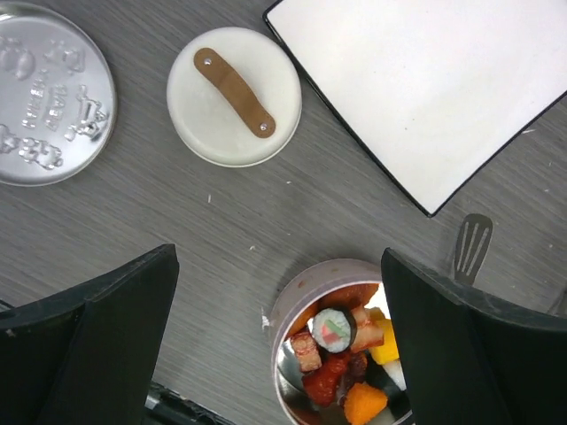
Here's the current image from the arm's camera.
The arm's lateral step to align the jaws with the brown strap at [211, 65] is 5.3 centimeters to the left.
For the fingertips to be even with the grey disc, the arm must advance 16.9 centimeters.
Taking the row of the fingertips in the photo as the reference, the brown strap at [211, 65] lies above it.
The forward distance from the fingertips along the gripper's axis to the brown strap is 17.1 centimeters.
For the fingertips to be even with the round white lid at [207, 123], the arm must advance 14.3 centimeters.
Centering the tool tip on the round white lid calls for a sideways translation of 5.7 centimeters to the left.
